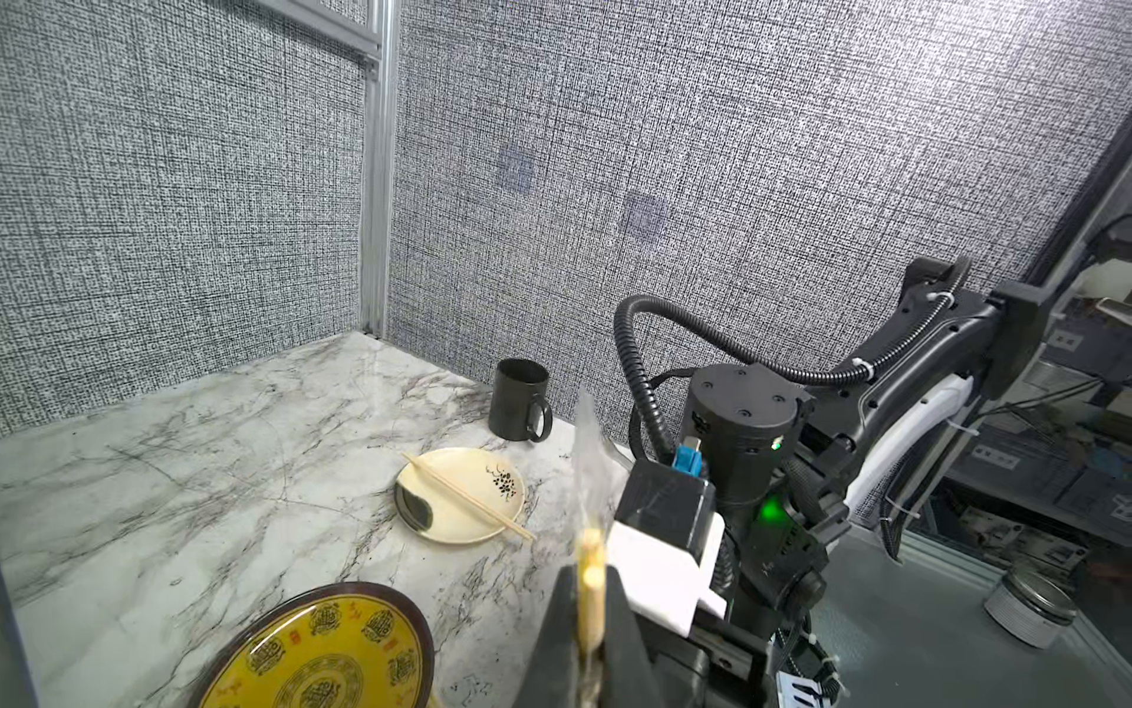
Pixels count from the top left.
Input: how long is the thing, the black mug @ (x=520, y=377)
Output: It's 118 millimetres long.
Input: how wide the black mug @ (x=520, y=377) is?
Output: 80 millimetres or so.
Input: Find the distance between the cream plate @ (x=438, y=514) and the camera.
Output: About 441 millimetres from the camera.
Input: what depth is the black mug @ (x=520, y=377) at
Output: I'd estimate 624 millimetres.
